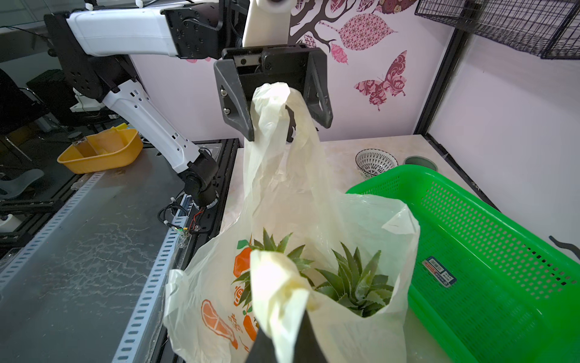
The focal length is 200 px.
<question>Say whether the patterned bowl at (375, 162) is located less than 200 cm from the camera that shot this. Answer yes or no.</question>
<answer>Yes</answer>
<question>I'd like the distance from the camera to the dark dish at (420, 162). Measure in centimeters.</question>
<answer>55.0 cm</answer>
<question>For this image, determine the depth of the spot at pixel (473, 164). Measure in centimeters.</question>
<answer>59.9 cm</answer>
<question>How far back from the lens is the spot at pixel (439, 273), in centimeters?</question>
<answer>41.5 cm</answer>
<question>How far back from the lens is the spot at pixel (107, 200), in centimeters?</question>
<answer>63.2 cm</answer>
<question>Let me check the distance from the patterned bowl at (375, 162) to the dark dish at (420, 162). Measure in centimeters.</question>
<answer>11.8 cm</answer>
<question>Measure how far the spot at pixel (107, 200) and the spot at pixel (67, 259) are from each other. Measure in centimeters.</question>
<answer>18.1 cm</answer>
